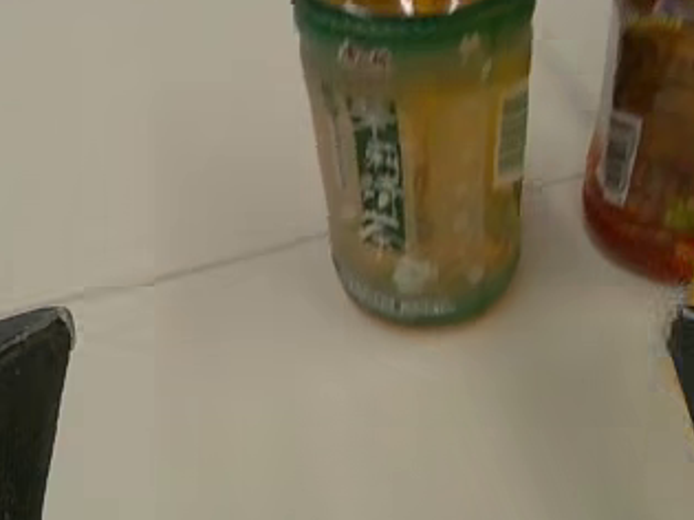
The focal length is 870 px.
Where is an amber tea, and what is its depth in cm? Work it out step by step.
Pixel: (421, 109)
Edges: (298, 42), (531, 56)
Size in the image = √((531 - 298)² + (56 - 42)²) = 233 px
Physical size ≈ 6.0 cm
Depth = focal length · physical size / size in the image = 870 · 6.0 / 233 = 22.4 cm
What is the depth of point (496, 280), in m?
0.27
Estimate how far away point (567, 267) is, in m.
0.29
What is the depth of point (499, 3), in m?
0.21
